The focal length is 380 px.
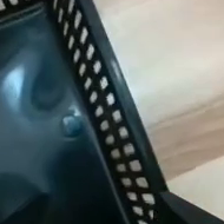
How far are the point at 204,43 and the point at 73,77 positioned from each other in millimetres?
70

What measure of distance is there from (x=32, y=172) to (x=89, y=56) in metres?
0.067

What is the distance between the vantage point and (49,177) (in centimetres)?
19.1

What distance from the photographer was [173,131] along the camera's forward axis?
0.200 meters

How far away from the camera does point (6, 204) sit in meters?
0.188

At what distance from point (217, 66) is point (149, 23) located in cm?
4.2

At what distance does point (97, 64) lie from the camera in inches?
6.24

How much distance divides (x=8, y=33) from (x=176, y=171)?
0.112 m

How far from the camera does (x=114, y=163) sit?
0.186m

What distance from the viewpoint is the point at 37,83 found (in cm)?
19.6

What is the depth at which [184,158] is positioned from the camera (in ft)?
0.653

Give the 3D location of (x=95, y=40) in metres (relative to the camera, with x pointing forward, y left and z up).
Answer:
(0.145, 0.007, 0.026)

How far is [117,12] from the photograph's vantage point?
0.676 feet

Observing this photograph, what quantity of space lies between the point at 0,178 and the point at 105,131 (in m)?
0.059

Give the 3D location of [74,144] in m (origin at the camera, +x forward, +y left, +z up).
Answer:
(0.194, 0.019, -0.017)

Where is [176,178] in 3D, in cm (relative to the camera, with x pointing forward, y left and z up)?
(19.8, -3.2, -3.4)

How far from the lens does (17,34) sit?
0.199 m
